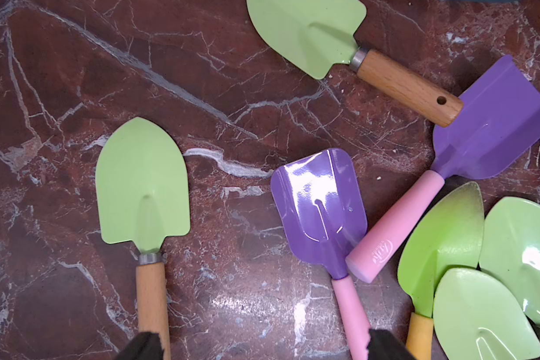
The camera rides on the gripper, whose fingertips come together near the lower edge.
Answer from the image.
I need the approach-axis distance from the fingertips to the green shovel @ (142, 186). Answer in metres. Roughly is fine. 0.16 metres
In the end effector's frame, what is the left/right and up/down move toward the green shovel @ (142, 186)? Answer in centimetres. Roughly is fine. 10 centimetres left, 3 centimetres down
